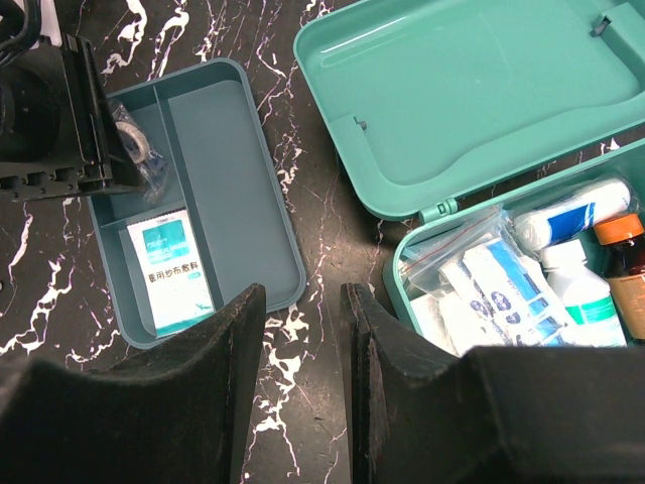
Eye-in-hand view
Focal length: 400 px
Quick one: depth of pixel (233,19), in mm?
362 mm
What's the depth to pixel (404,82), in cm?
26.8 cm
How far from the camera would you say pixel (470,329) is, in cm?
26.4 cm
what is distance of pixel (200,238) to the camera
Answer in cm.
33.6 cm
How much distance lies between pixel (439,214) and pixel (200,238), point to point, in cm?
21.0 cm
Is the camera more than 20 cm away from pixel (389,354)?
no
